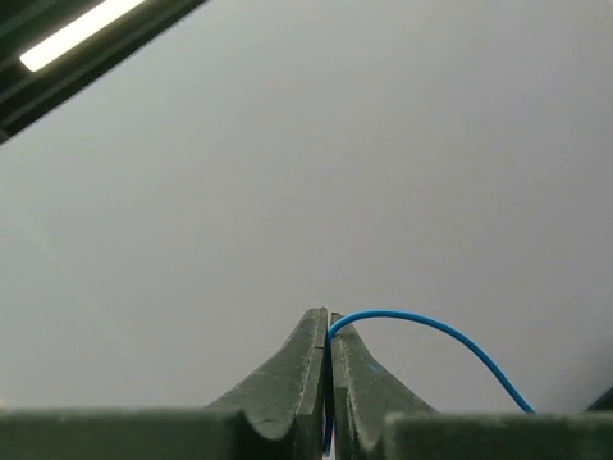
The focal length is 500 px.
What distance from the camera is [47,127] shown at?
662 millimetres

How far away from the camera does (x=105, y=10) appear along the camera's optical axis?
214.3 centimetres

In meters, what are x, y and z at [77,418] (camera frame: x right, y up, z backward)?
(-0.016, -0.013, -0.034)

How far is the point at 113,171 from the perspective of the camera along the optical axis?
0.656 m

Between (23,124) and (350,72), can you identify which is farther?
(23,124)

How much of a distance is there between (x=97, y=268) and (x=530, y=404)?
578 millimetres

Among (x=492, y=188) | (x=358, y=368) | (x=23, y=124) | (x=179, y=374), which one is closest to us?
(x=358, y=368)

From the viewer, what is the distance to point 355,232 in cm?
65.3

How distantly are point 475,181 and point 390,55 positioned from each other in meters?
0.206

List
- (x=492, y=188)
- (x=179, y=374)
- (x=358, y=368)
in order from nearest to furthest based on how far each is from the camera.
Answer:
(x=358, y=368), (x=179, y=374), (x=492, y=188)

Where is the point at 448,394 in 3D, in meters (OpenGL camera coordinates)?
(0.183, -0.211, -0.625)

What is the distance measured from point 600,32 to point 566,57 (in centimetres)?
6.5

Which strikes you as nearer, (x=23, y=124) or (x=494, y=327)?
(x=494, y=327)

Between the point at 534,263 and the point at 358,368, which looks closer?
the point at 358,368

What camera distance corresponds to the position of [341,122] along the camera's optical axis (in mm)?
676

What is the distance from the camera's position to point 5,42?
76.44 inches

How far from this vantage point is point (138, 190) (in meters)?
0.653

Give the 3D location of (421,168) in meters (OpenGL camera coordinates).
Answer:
(0.154, 0.081, -0.669)

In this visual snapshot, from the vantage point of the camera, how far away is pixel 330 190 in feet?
2.170

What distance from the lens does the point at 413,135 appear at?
2.218 ft

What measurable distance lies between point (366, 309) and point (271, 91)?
12.29 inches

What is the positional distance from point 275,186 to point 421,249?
0.207 meters

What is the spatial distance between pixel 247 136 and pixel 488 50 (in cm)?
35.3
